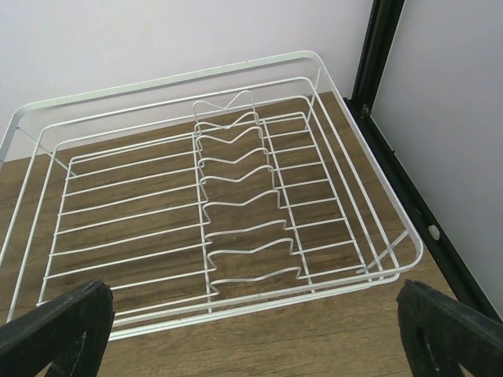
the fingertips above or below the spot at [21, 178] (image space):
below
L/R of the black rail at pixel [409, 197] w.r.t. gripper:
right
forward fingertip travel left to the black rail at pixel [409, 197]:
331 mm
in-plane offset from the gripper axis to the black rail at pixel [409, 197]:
228 mm right / 130 mm down
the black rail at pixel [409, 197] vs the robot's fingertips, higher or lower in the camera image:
higher
